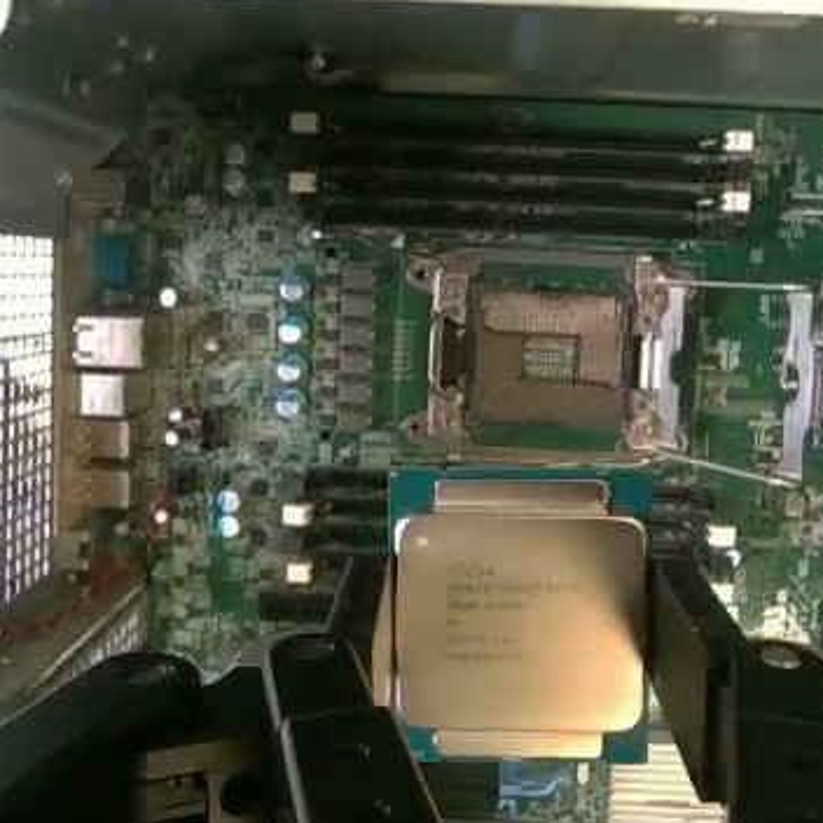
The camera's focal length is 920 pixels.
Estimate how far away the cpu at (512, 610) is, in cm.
13.9
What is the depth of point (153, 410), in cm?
34.1
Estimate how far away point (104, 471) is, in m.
0.33
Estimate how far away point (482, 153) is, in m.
0.33
